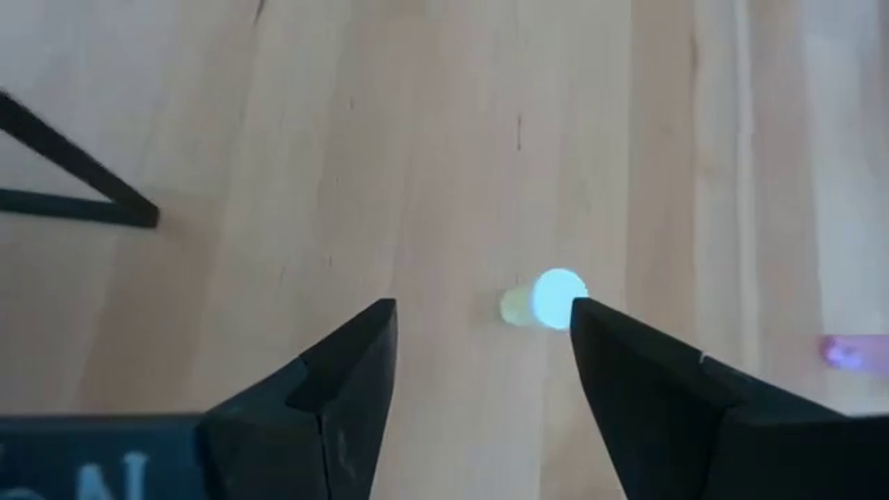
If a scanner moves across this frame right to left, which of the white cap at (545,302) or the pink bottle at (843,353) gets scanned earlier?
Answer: The pink bottle.
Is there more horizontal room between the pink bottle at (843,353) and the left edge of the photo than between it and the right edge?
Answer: Yes.
